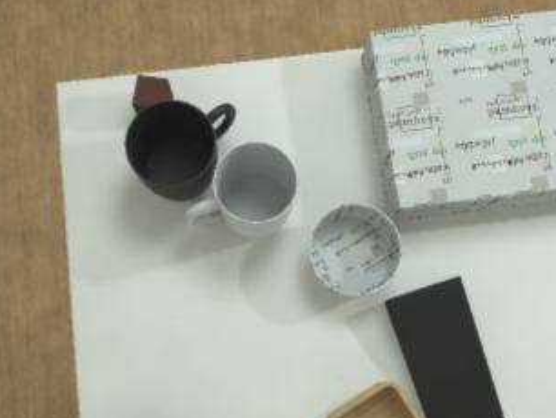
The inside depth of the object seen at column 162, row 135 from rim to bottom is 8 centimeters.
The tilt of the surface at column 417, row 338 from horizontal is 12°.
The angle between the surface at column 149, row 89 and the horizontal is 0°.
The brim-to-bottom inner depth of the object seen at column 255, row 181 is 8 centimeters.
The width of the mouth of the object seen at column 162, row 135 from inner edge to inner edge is 8 centimeters.
